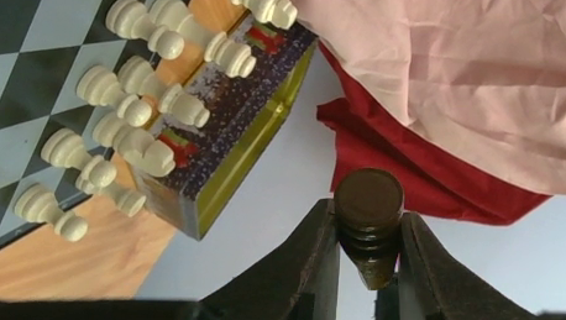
From the viewpoint of this photo, pixel (230, 82) is 39.9 cm away.
Measured point to point, pixel (239, 178) and pixel (565, 52) are 33.5 cm apart.
The camera is separated from pixel (16, 143) by 21.2 cm.
Pixel (565, 52) sits 44.9 cm from the camera.
From the camera's viewpoint, the farther of pixel (17, 96) and pixel (441, 172) is pixel (441, 172).
The distance separating pixel (441, 172) and pixel (17, 96) is roughly 55.8 cm.
